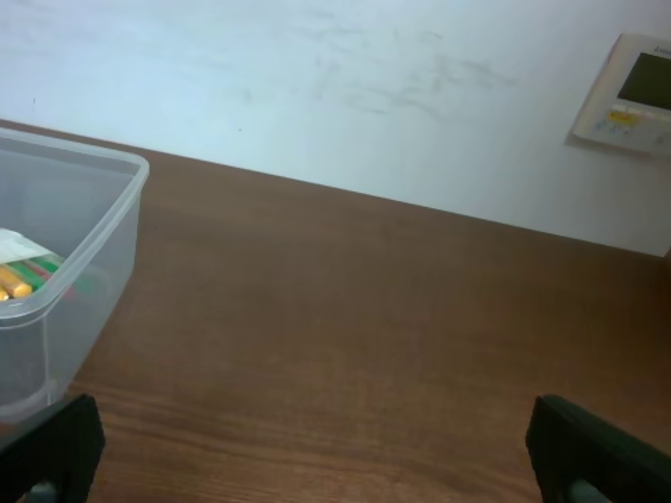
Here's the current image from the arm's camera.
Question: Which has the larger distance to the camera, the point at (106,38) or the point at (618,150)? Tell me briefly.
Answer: Farther: the point at (618,150)

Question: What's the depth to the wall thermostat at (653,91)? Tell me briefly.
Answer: Maybe 572 mm.

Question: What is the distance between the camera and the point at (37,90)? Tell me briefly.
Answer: Maybe 553 mm.

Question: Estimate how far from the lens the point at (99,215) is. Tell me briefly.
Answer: Approximately 354 mm.

